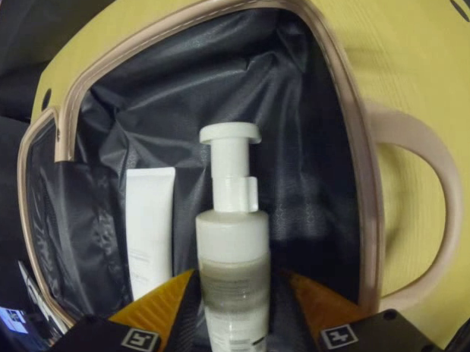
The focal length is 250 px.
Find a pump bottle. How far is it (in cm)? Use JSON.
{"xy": [233, 268], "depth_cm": 10.7}
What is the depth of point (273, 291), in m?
0.121
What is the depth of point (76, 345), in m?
0.049
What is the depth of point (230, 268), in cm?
10.7
